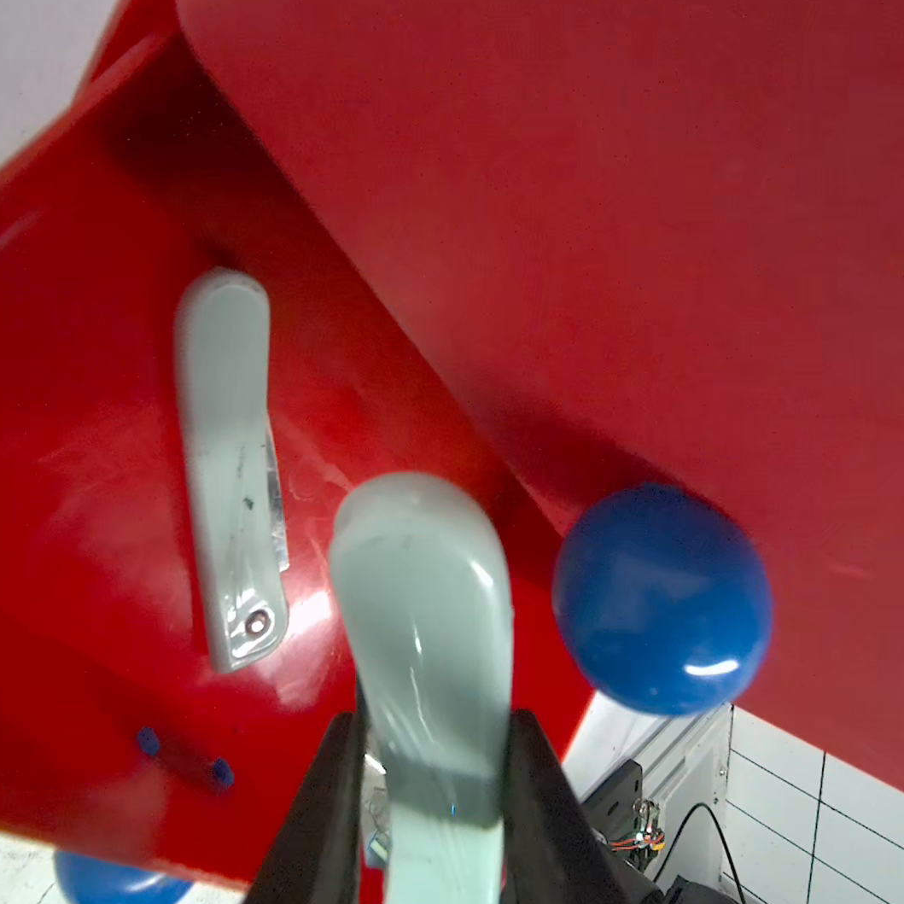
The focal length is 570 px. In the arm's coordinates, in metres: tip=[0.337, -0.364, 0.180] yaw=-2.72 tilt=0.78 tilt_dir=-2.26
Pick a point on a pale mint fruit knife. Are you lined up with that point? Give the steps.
Pale mint fruit knife: at (422, 604)
Where the gripper would land, going straight down: (409, 733)
Error right in the picture: about -0.007 m (measured parallel to the ground, though from here the point appears right of the landing spot)
Error up in the picture: about 0.027 m
Picture right, in the arm's axes = (cos(yaw), sin(yaw)) = (cos(-2.72), sin(-2.72)) = (-0.912, -0.409)
Picture up, in the arm's axes = (-sin(yaw), cos(yaw)) = (0.409, -0.912)
Move = error right * picture right + error up * picture up = -0.007 * (-0.912, -0.409) + 0.027 * (0.409, -0.912) = (0.017, -0.022) m
Target = tip + move = (0.337, -0.364) + (0.017, -0.022) = (0.354, -0.386) m
Distance to move = sqrt(0.017^2 + (-0.022)^2) = 0.028 m
Lined up (within 0.02 m)? 0.028 >= 0.02, so no
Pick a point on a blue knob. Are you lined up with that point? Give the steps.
Blue knob: at (661, 595)
Where the gripper would land, going straight down: (409, 733)
Error right in the picture: about 0.011 m
Error up in the picture: about 0.032 m
Picture right, in the arm's axes = (cos(yaw), sin(yaw)) = (cos(-2.72), sin(-2.72)) = (-0.912, -0.409)
Picture up, in the arm's axes = (-sin(yaw), cos(yaw)) = (0.409, -0.912)
Move = error right * picture right + error up * picture up = 0.011 * (-0.912, -0.409) + 0.032 * (0.409, -0.912) = (0.003, -0.034) m
Target = tip + move = (0.337, -0.364) + (0.003, -0.034) = (0.340, -0.398) m
Distance to move = sqrt(0.003^2 + (-0.034)^2) = 0.034 m
Lined up (within 0.02 m)? 0.034 >= 0.02, so no
